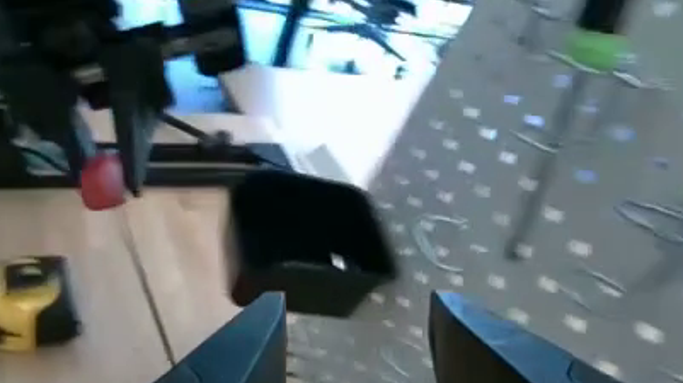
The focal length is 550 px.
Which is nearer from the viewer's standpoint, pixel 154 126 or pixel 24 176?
pixel 154 126

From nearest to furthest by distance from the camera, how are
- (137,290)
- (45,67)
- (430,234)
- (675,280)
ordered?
1. (675,280)
2. (45,67)
3. (430,234)
4. (137,290)

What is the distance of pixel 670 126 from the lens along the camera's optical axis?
10.32 inches

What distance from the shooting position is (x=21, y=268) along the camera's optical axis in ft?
1.543

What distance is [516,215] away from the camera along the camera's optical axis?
0.335 m

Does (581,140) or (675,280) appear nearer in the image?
(675,280)

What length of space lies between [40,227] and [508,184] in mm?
499

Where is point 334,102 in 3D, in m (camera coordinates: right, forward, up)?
(-0.018, 1.264, 0.199)

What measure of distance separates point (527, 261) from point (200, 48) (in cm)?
22.4

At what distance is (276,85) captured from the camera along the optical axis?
1.243m

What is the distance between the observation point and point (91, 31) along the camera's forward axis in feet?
0.940

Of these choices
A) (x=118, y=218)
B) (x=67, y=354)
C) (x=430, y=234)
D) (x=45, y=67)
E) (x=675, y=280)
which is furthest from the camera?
(x=118, y=218)

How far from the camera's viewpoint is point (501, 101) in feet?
1.158

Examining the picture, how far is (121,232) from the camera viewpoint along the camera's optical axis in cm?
62.0

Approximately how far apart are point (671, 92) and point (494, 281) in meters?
0.138

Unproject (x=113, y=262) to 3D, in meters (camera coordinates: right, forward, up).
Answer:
(-0.249, 0.581, -0.078)

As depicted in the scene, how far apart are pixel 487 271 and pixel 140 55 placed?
0.237 m

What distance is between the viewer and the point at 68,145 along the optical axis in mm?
275

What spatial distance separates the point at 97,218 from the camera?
624 millimetres

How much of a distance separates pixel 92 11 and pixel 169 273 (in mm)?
364

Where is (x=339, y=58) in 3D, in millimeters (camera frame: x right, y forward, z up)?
(-17, 3405, 804)

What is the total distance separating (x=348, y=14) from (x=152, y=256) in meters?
3.008

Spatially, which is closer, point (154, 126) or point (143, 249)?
point (154, 126)
